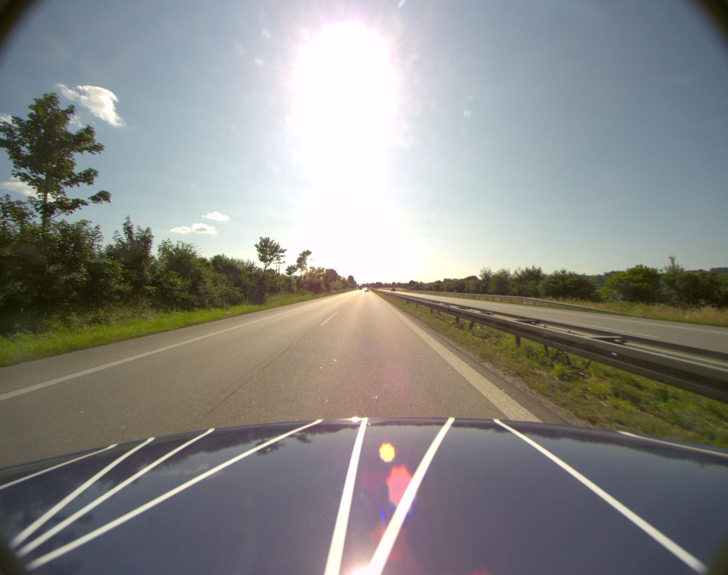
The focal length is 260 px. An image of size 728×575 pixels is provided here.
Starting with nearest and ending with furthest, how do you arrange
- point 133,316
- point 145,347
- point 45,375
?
point 45,375 → point 145,347 → point 133,316

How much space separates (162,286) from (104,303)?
3633 mm

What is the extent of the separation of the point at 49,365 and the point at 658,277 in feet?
125

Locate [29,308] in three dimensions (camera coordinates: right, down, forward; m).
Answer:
(-12.18, 0.66, 9.27)

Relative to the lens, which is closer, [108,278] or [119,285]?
[108,278]

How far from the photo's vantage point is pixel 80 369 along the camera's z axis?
5.86 metres

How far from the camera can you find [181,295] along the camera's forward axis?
54.0 ft

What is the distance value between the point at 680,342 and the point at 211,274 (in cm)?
2773

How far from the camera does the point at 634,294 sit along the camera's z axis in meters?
23.7

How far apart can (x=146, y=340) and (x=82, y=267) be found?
584 cm

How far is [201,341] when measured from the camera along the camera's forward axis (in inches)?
342

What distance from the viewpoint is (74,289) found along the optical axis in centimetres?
1036

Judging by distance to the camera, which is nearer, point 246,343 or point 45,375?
point 45,375

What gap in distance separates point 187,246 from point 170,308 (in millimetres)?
5589

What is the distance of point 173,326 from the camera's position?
1192cm

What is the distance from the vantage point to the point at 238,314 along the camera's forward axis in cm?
1739

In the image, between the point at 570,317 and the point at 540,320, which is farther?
the point at 570,317

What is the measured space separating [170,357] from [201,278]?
618 inches

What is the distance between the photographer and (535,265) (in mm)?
43309

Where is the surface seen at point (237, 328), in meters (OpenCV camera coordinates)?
(-5.70, 1.70, 11.37)

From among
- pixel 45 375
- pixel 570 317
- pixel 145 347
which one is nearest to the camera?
pixel 45 375

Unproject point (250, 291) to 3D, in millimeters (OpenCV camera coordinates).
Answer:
(-12061, 106, 26892)

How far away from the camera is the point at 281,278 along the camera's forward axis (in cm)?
3994
